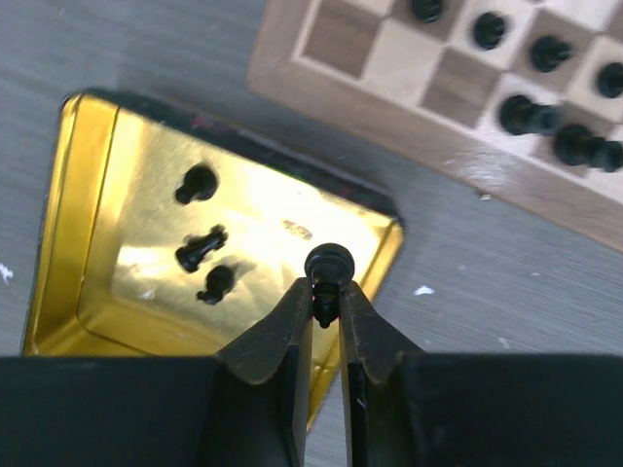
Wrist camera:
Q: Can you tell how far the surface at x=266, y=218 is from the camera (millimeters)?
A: about 254 mm
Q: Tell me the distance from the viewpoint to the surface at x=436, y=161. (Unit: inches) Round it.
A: about 8 in
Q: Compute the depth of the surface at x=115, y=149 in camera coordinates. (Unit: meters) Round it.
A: about 0.25 m
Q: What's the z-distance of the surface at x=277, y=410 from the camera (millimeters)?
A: about 61 mm
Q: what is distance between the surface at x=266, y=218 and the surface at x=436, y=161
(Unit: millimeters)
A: about 104 mm
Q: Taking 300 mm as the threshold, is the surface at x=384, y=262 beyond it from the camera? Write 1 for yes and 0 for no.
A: 0
